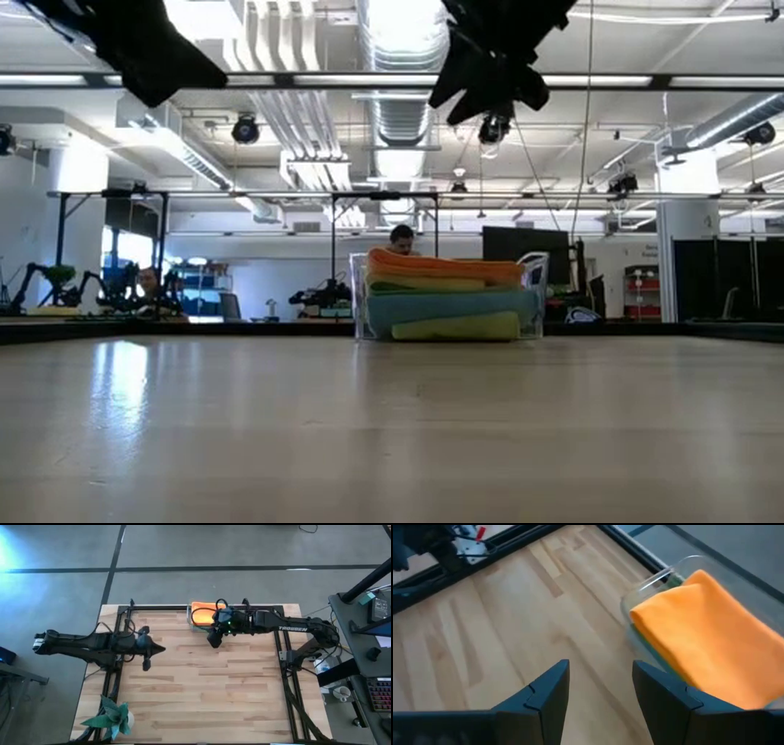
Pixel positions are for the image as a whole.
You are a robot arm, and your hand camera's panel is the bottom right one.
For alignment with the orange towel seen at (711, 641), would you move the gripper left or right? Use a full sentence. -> To grasp the orange towel seen at (711, 641), the jaws have to slide right.
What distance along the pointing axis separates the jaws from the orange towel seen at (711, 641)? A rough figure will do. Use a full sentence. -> The axial distance from the jaws to the orange towel seen at (711, 641) is 17 centimeters.
